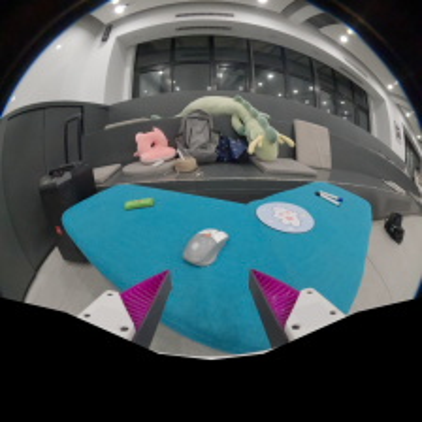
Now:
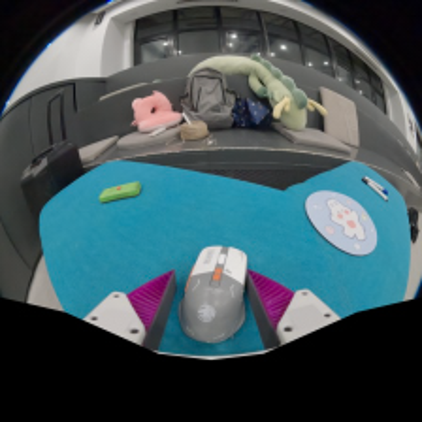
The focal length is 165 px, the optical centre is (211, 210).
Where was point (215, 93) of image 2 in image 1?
[203, 132]
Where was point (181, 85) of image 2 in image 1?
[176, 124]
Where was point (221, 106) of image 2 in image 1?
[208, 144]
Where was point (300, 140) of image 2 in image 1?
[269, 170]
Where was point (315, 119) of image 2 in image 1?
[288, 149]
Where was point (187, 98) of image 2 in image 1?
[181, 137]
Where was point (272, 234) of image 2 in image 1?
[232, 223]
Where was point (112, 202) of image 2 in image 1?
[134, 209]
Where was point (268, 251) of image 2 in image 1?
[229, 229]
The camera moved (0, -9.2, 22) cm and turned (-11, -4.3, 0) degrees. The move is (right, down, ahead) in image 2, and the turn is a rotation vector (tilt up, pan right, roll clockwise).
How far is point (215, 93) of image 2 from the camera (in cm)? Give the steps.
In image 1: (203, 132)
Lens distortion: too large to triangulate
Depth by eye ≈ 83.2 cm
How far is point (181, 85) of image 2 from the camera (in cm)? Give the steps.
In image 1: (176, 124)
Lens distortion: too large to triangulate
Depth by eye ≈ 90.2 cm
